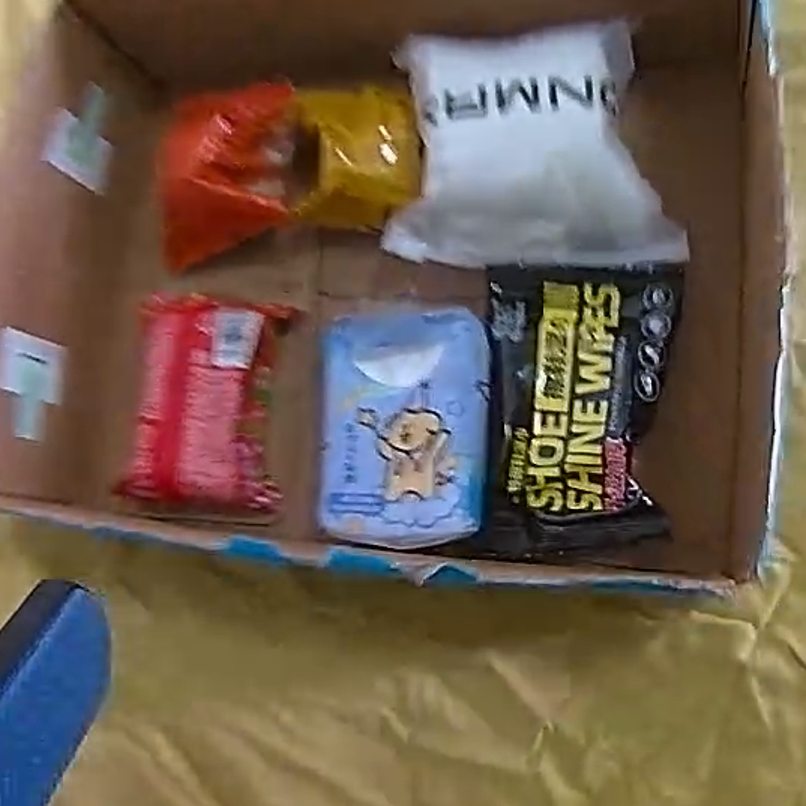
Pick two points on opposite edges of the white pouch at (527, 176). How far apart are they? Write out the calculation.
Physical size ≈ 9.7 cm
Endpoints: (515, 39), (536, 266)
Apparent size = √((536 − 515)² + (266 − 39)²) = 228 px
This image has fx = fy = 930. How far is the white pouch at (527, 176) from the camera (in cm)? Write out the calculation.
Depth = focal length × physical size / apparent size = 930 × 9.7 / 228 = 39.6 cm
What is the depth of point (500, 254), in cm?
38.8
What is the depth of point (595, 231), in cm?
37.5
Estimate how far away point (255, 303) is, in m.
0.440
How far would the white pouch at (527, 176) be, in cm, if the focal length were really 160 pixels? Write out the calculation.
Depth = focal length × physical size / apparent size = 160 × 9.7 / 228 = 6.8 cm
